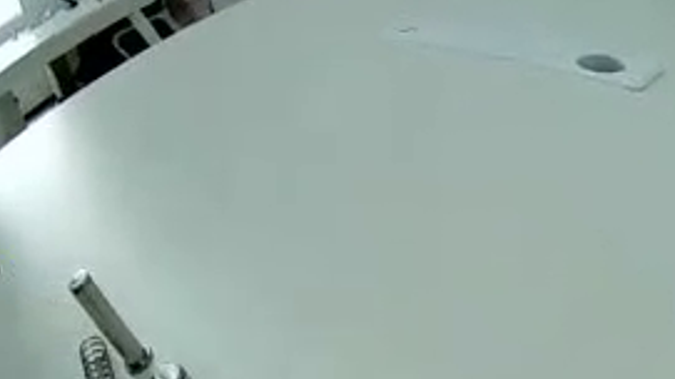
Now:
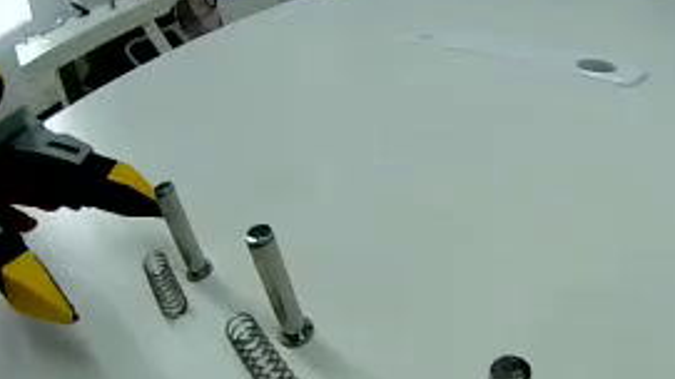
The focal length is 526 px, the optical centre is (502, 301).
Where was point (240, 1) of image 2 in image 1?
out of view
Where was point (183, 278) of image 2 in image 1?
[120, 370]
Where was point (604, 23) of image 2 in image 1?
[607, 8]
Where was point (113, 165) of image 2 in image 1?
moved
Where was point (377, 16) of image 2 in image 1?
[357, 5]
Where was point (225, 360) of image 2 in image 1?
out of view
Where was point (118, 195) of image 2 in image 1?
moved
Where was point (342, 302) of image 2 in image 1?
out of view
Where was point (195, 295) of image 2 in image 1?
out of view
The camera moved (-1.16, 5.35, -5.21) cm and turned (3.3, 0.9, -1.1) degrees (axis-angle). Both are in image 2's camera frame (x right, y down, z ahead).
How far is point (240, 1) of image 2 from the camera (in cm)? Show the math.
Same point in image 1: out of view, so can't triangulate
Depth by eye: about 331.3 cm
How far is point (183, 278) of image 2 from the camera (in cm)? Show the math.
Same point in image 1: (120, 370)
Lens distortion: too large to triangulate
Depth by eye: about 25.7 cm
